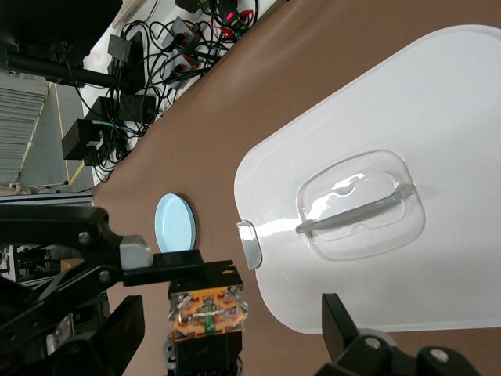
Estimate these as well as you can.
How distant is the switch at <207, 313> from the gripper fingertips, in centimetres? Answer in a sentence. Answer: I estimate 2.7 cm.
